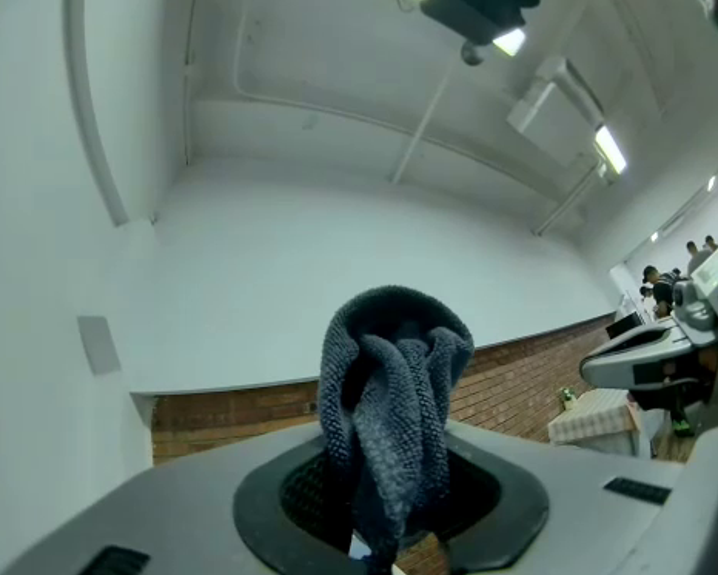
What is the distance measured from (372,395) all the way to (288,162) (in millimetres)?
2152

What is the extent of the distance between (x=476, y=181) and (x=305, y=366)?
8.063ft

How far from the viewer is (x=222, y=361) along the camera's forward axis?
86.1cm

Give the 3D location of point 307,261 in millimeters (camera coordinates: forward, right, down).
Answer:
(1273, -284, -145)

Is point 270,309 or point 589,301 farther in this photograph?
point 589,301

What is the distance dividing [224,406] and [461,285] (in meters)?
1.536

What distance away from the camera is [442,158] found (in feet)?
6.498

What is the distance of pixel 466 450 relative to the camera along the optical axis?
0.066 metres

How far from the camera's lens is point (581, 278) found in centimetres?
235.9

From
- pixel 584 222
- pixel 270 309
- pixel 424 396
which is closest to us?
pixel 424 396

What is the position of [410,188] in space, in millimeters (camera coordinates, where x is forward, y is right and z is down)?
(2112, 480, -951)

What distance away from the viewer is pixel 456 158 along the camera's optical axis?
1985 mm

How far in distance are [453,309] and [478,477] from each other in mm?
1413

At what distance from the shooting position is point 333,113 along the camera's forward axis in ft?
5.135

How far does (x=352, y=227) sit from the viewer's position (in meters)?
1.537

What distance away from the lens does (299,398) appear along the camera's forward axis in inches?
38.95

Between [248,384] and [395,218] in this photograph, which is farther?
[395,218]

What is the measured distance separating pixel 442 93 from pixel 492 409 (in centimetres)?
235.5

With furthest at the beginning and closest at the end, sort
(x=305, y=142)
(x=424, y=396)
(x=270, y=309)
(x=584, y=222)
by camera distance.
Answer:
(x=584, y=222)
(x=305, y=142)
(x=270, y=309)
(x=424, y=396)

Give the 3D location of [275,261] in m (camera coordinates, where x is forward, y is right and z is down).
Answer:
(1.216, -0.447, -0.142)

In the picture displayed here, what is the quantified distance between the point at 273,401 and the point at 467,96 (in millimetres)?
2537

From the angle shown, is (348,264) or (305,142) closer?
(348,264)

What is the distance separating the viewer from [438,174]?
2120 mm
